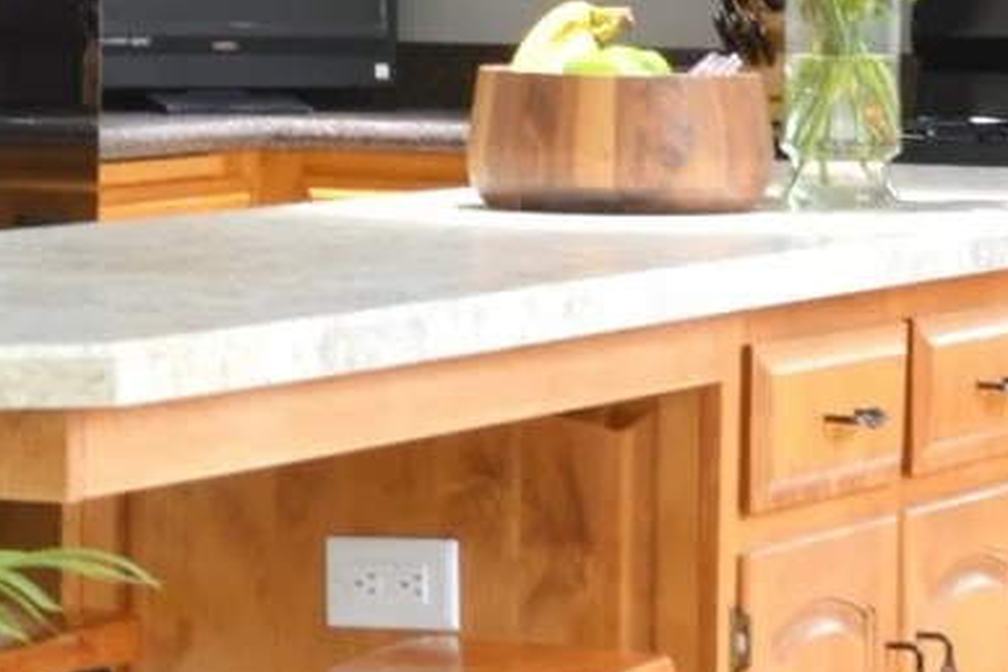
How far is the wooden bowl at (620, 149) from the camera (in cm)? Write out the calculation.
Edges: (467, 138), (775, 145)
Actual size: about 28.4 cm
Size in pixels = sqrt((775 - 467)^2 + (145 - 138)^2) = 308 px
Focal length: about 4730 px
Distance from the camera = focal length * actual size / size in pixels = 4730 * 28.4 / 308 = 436.1 cm
